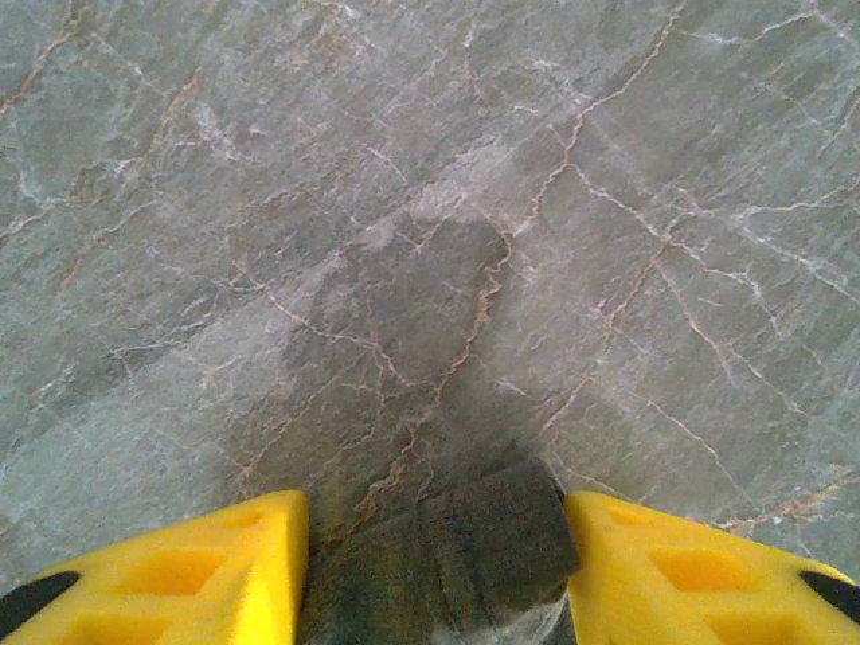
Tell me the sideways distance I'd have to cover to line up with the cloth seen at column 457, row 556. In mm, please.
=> Right 3 millimeters
